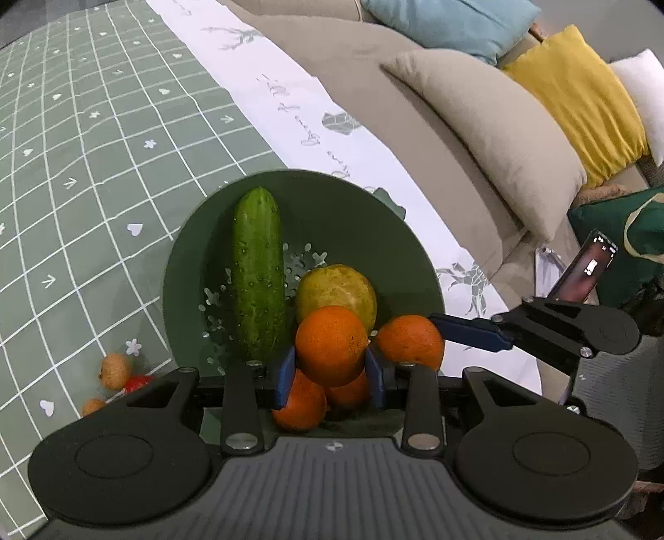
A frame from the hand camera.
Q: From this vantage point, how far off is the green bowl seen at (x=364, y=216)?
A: Around 24.8cm.
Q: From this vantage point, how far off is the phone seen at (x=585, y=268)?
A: Around 34.2cm.
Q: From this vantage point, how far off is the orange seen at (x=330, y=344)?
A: Around 14.0cm.
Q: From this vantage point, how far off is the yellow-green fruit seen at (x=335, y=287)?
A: Around 22.0cm.
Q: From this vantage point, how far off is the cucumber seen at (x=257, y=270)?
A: Around 19.6cm.
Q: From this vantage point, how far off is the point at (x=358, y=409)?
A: Around 20.4cm.
